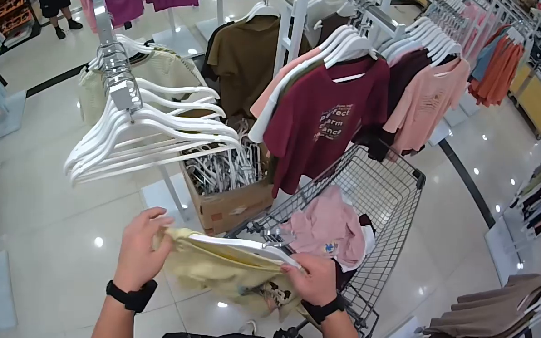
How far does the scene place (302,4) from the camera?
0.751 meters

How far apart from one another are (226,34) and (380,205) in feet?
3.629

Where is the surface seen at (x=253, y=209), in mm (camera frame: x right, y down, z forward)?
(-89, 221, 1519)

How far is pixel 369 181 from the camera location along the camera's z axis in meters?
1.422

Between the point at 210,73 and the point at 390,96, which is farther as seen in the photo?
the point at 210,73

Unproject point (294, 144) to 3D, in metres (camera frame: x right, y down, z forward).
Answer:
(0.074, -0.073, 0.865)

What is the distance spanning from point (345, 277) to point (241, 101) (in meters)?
0.993

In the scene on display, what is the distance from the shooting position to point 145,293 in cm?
43.9

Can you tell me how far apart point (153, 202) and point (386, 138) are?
4.429ft

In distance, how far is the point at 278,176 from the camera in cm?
101.2

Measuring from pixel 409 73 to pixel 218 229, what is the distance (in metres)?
1.250

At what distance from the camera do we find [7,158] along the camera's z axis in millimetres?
1678

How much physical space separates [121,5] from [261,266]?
1861mm

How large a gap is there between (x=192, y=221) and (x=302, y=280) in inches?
51.60

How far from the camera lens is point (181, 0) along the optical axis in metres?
1.751

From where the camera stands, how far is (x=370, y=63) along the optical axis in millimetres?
734

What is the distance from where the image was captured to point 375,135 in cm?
118.2

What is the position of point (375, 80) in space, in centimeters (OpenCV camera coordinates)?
(34.2, -26.8, 80.6)

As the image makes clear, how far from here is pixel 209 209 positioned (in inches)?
48.83
